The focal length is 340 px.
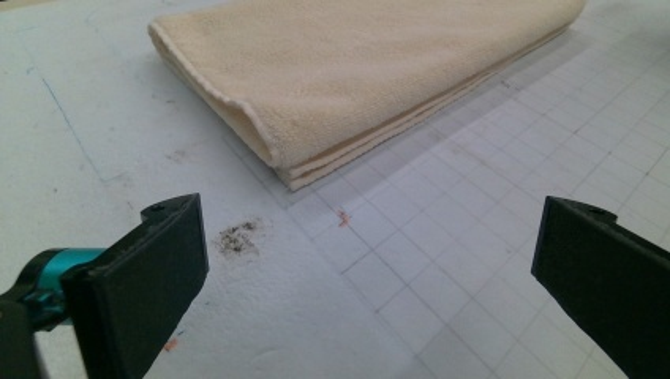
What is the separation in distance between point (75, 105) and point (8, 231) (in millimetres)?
101

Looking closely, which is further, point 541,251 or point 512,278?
point 512,278

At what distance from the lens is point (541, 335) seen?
0.151 meters

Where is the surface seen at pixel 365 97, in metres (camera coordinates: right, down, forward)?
(0.018, -0.055, 0.203)

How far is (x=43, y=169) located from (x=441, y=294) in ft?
0.745

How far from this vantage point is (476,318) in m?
0.154

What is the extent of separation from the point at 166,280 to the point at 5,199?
175 millimetres

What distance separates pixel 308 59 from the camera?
23.9cm

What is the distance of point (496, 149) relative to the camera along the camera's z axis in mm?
227

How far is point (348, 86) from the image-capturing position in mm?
209

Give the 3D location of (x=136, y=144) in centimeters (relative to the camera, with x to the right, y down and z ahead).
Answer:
(-12.2, -2.8, 21.0)

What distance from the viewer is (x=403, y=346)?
145 mm

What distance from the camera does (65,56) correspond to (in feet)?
0.878

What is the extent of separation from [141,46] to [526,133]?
0.308 meters

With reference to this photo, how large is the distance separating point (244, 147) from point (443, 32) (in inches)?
6.97

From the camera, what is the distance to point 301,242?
0.174 metres

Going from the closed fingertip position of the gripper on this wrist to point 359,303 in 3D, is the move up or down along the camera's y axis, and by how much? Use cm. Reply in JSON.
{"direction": "down", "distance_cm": 4.5}

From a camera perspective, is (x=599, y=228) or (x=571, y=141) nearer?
(x=599, y=228)

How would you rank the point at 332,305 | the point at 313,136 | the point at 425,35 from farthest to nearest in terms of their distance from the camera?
the point at 425,35, the point at 313,136, the point at 332,305

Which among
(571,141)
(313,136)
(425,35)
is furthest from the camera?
(425,35)

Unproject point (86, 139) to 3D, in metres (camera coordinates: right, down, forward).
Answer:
(-0.154, -0.031, 0.210)

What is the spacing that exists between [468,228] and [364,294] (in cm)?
7.0

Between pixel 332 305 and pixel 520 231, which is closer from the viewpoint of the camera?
pixel 332 305

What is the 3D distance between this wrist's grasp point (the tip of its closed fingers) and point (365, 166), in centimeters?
9.9

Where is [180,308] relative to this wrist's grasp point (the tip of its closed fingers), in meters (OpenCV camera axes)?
(-0.045, 0.020, -0.036)

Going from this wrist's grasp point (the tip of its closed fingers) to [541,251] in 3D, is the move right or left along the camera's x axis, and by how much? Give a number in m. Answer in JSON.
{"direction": "right", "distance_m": 0.045}

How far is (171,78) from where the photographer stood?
255mm
